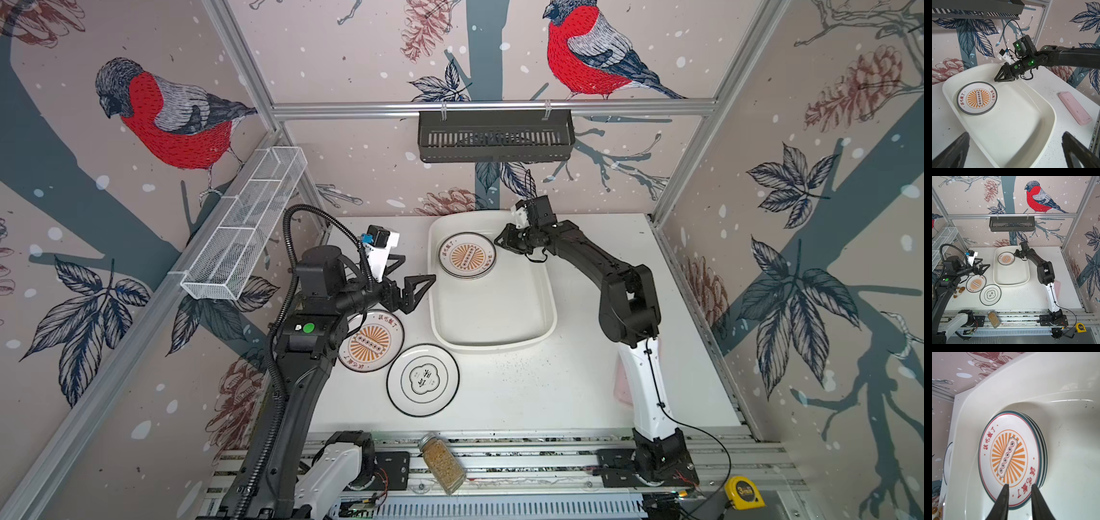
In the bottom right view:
Depth to the top plate @ x=1009, y=456, please. Answer in inches. Answer: 7.8 in
How far left or right should I steer the arm to line up with the top plate @ x=1009, y=456 (inches)? Answer: 0.8 in to the left
